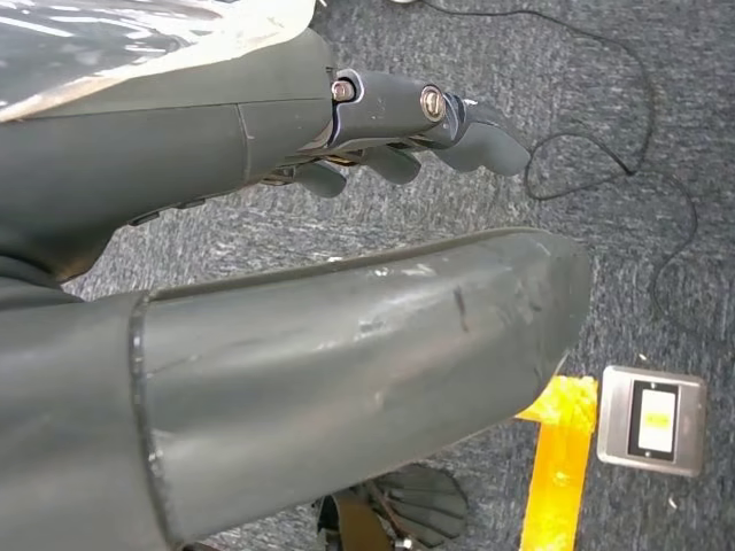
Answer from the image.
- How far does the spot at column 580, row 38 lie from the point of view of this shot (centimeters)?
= 74.9
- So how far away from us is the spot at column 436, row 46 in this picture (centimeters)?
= 79.2
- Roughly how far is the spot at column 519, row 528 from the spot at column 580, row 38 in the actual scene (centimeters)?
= 72.2
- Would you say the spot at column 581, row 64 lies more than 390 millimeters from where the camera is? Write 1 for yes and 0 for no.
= 1
